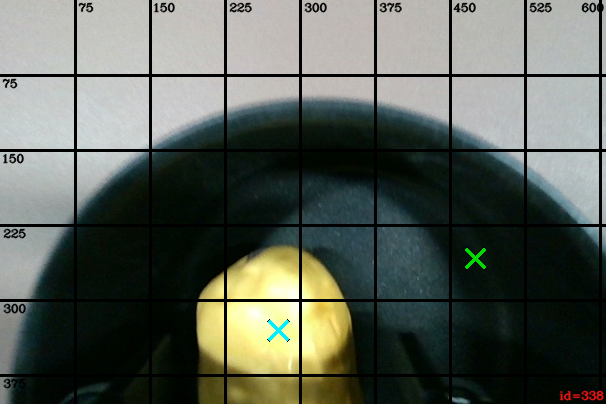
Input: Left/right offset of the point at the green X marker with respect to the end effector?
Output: Right: 8.0 centimeters
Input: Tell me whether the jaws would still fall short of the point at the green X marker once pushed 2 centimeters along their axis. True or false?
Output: False
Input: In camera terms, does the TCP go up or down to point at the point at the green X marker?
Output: Up
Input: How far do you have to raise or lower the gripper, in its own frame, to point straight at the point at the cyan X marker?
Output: Up: 1.9 centimeters
